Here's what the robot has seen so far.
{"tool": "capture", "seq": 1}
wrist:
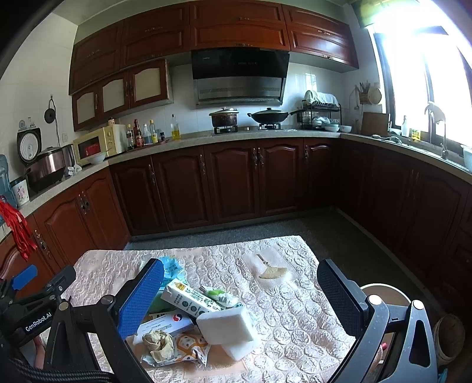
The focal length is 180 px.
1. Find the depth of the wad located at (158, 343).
8 inches
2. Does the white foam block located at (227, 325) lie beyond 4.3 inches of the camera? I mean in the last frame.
yes
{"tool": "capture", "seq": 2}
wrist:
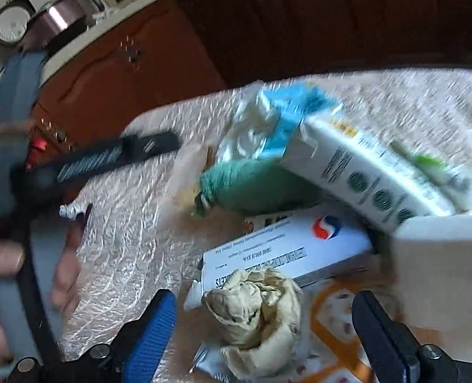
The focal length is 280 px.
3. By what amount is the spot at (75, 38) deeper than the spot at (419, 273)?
28 inches
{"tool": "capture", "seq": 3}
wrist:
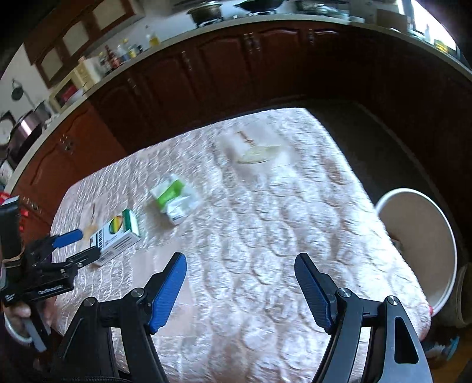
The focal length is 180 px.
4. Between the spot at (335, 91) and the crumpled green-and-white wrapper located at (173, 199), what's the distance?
61 inches
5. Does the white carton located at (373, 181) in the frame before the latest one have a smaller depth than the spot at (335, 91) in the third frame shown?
yes
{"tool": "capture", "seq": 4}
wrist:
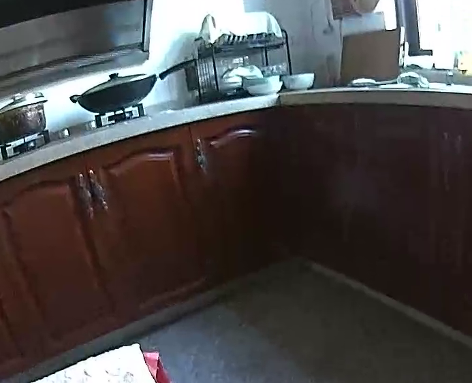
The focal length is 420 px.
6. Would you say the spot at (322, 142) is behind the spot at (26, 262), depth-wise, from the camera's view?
yes
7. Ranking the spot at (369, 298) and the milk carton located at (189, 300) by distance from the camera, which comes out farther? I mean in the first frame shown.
the milk carton located at (189, 300)
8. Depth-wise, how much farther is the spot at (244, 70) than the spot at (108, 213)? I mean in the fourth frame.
22 inches
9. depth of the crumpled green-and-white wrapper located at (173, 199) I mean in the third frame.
9 inches
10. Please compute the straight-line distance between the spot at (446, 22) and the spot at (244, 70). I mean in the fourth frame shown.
38 inches
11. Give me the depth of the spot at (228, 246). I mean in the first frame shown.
22 inches
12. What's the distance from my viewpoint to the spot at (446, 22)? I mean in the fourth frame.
62 inches
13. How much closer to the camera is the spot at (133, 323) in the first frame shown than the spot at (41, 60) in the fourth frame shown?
64 inches
